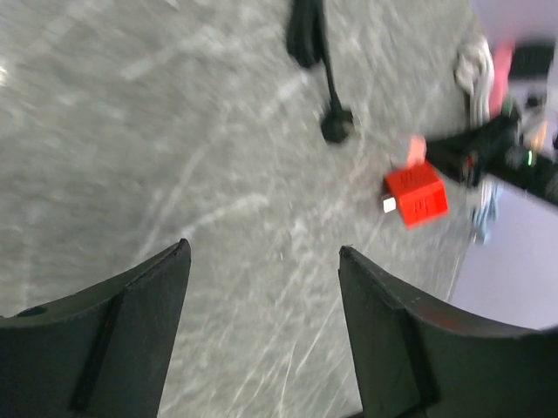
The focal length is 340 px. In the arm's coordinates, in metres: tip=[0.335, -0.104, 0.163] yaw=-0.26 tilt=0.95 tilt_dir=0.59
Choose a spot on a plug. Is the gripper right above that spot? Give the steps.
Plug: pixel (337, 124)
Spot straight below the gripper: (136, 199)
Error right in the picture ≈ 0.203 m
Error up in the picture ≈ 0.059 m
Picture right, in the arm's axes = (cos(yaw), sin(yaw)) = (cos(-0.26), sin(-0.26)) = (0.966, -0.257)
Picture up, in the arm's axes = (-sin(yaw), cos(yaw)) = (0.257, 0.966)
Move = error right * picture right + error up * picture up = 0.203 * (0.966, -0.257) + 0.059 * (0.257, 0.966) = (0.211, 0.005) m
Target = tip + move = (0.335, -0.104) + (0.211, 0.005) = (0.546, -0.099) m
Distance to move = sqrt(0.211^2 + 0.005^2) = 0.211 m
Lined up (within 0.02 m)? 0.211 >= 0.02, so no
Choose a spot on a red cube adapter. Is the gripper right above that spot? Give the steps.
Red cube adapter: pixel (417, 189)
Spot straight below the gripper: (136, 199)
Error right in the picture ≈ 0.335 m
Error up in the picture ≈ -0.019 m, ignoring height (the point only appears above the landing spot because of the viewpoint)
Picture right, in the arm's axes = (cos(yaw), sin(yaw)) = (cos(-0.26), sin(-0.26)) = (0.966, -0.257)
Picture up, in the arm's axes = (-sin(yaw), cos(yaw)) = (0.257, 0.966)
Move = error right * picture right + error up * picture up = 0.335 * (0.966, -0.257) + (-0.019) * (0.257, 0.966) = (0.319, -0.104) m
Target = tip + move = (0.335, -0.104) + (0.319, -0.104) = (0.654, -0.208) m
Distance to move = sqrt(0.319^2 + (-0.104)^2) = 0.336 m
Lined up (within 0.02 m)? 0.336 >= 0.02, so no
